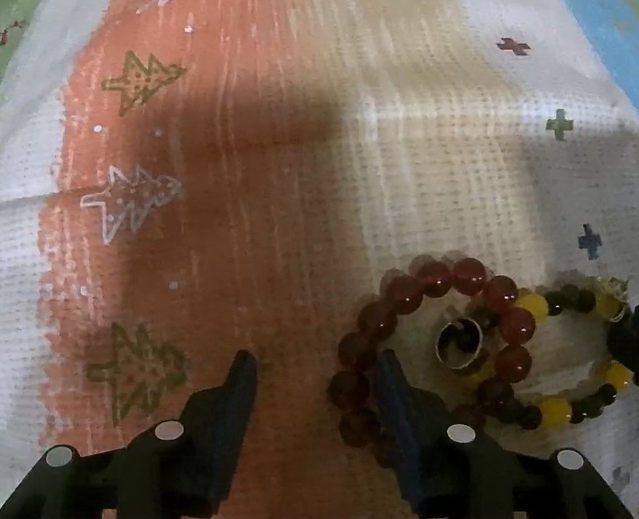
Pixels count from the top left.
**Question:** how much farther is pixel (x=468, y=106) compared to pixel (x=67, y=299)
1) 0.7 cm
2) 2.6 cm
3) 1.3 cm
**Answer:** 2) 2.6 cm

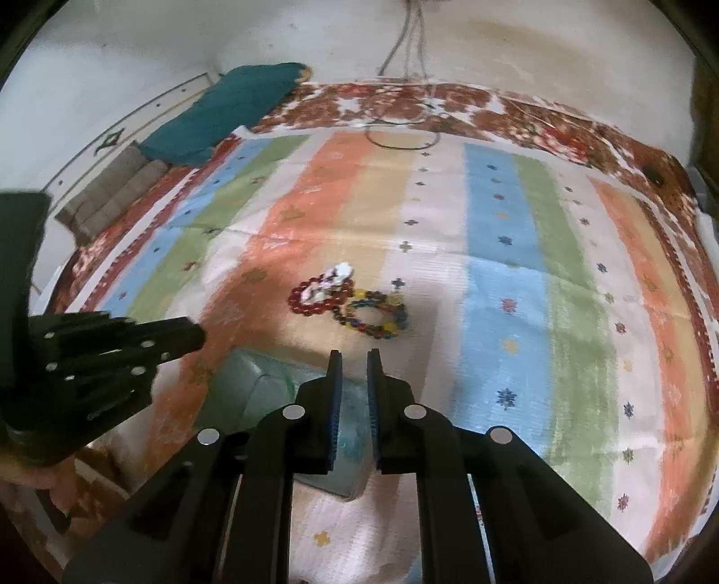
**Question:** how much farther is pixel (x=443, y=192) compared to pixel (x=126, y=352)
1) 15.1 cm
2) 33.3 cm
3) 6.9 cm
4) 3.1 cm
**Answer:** 2) 33.3 cm

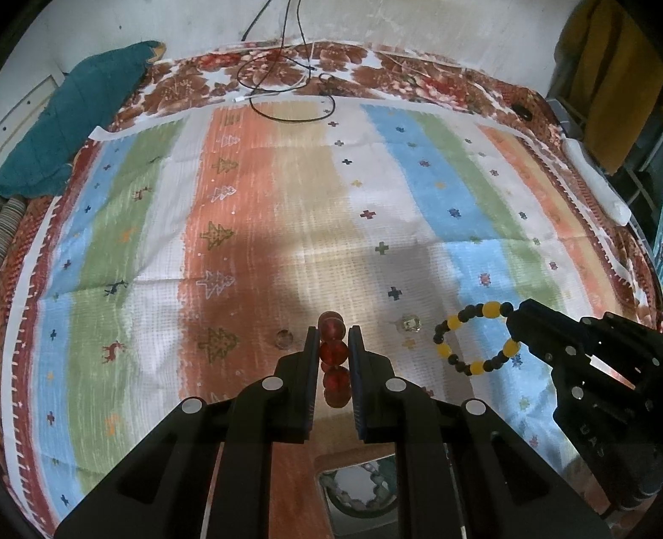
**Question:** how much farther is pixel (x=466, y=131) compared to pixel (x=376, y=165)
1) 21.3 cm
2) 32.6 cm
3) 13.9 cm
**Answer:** 3) 13.9 cm

